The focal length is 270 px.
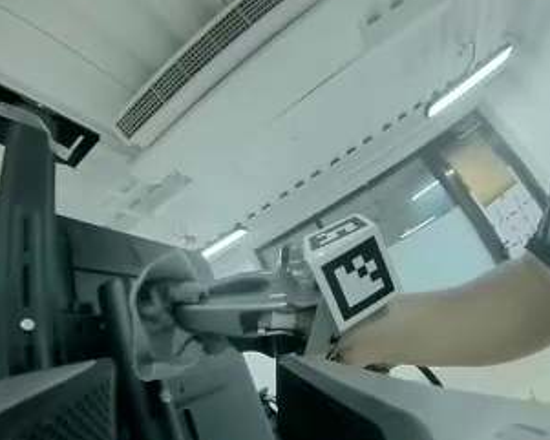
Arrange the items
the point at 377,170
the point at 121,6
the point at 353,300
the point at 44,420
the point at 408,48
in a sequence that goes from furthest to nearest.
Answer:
1. the point at 377,170
2. the point at 408,48
3. the point at 121,6
4. the point at 353,300
5. the point at 44,420

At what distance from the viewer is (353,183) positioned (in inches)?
148.37

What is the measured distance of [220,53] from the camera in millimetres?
1229

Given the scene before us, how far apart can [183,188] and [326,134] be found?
1.629 m

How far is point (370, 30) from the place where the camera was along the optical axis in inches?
73.64

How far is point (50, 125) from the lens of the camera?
1.070 feet

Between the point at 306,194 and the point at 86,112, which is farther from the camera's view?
the point at 306,194

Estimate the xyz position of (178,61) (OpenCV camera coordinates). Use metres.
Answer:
(-0.449, -0.814, 1.222)

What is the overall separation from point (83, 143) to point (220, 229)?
3.363 metres

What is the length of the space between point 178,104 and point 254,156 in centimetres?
137.4

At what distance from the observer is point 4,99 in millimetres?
275

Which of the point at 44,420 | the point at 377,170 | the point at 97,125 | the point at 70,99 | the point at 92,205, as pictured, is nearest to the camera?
the point at 44,420

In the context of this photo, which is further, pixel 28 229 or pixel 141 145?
pixel 141 145

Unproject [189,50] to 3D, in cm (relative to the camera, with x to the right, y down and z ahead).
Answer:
(-38.5, -85.6, 120.5)

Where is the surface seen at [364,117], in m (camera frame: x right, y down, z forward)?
(1.008, -1.107, 3.011)

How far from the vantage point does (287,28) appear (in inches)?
51.53

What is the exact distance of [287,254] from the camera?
10.92 inches

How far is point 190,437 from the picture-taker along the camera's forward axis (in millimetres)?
367

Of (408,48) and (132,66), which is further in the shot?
(408,48)

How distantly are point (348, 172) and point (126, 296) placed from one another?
357.5 cm

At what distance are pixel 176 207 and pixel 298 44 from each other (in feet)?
6.546

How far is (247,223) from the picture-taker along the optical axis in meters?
3.931

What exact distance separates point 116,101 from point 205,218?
2016mm
